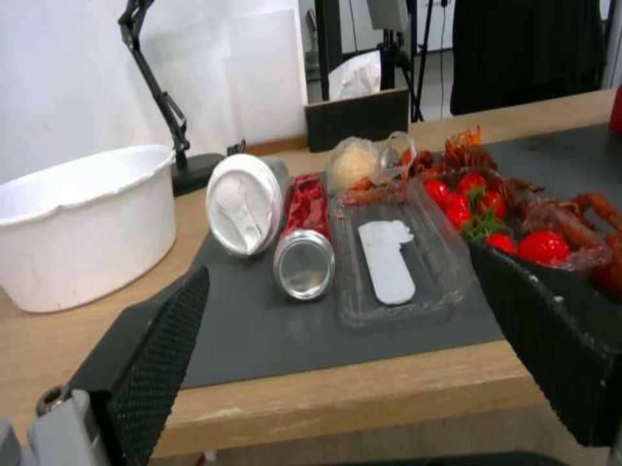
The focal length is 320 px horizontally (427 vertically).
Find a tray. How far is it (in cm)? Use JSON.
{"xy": [389, 265], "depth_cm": 31.3}
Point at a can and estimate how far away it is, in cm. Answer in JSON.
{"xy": [303, 250], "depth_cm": 27.7}
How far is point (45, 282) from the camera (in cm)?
32.7
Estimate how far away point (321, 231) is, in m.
0.284
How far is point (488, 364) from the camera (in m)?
0.214
